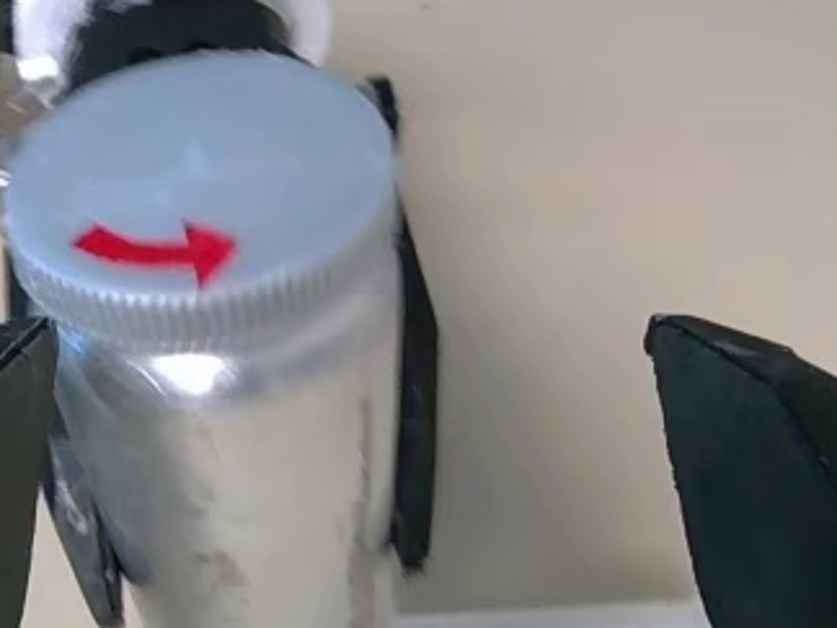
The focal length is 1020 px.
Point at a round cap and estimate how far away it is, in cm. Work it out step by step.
Location: (207, 192)
Opposite edges: (11, 247), (390, 153)
Size in pixels = √((390 - 11)² + (247 - 153)²) = 390 px
Physical size ≈ 5.2 cm
Depth = focal length · physical size / size in pixels = 1020 · 5.2 / 390 = 13.6 cm
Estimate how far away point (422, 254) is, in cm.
43.5
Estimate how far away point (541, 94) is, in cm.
51.3
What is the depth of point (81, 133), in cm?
14.6
